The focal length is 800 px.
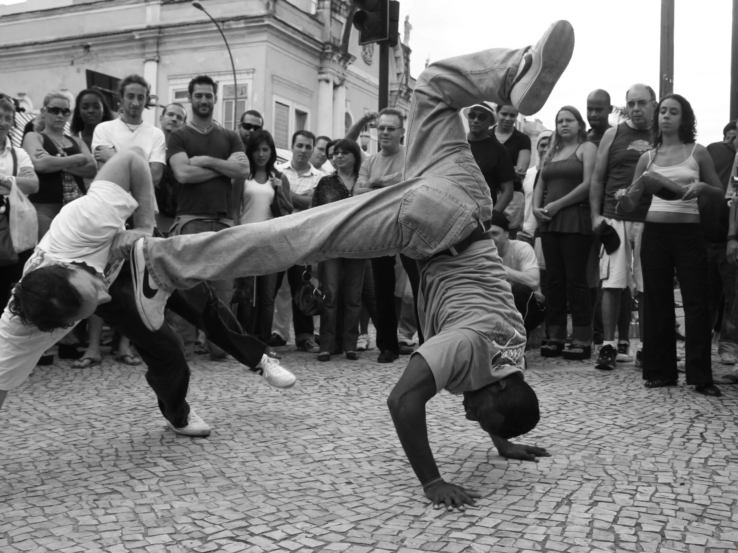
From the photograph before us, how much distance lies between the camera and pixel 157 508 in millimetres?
3511

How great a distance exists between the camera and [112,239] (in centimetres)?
422

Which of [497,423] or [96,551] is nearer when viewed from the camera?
[96,551]

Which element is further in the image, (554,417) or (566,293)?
(566,293)

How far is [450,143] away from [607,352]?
386 centimetres

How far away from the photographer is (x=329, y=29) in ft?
101

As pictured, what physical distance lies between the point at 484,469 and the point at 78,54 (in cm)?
2932

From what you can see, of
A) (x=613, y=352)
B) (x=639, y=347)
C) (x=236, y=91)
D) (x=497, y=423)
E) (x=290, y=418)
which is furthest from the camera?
(x=236, y=91)

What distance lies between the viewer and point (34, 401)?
5.54 metres

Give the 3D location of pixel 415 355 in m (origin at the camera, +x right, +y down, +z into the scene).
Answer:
(0.21, 0.36, 3.62)

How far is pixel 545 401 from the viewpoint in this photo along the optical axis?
5782 millimetres

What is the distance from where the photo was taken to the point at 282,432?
4847mm

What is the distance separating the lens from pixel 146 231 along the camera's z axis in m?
4.53

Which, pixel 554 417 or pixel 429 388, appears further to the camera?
pixel 554 417

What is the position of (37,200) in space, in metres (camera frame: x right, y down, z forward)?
(-2.80, -0.64, 6.78)

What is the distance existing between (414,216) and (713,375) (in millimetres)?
4603

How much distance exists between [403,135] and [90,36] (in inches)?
990

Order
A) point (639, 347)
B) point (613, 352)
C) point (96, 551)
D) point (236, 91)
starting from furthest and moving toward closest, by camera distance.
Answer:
point (236, 91) > point (639, 347) > point (613, 352) > point (96, 551)

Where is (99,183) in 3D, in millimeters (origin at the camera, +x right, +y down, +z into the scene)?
(-1472, -507, 4384)

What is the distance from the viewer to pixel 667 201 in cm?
617

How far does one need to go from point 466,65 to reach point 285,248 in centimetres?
122

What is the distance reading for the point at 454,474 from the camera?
4.07m

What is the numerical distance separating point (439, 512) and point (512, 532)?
37 centimetres
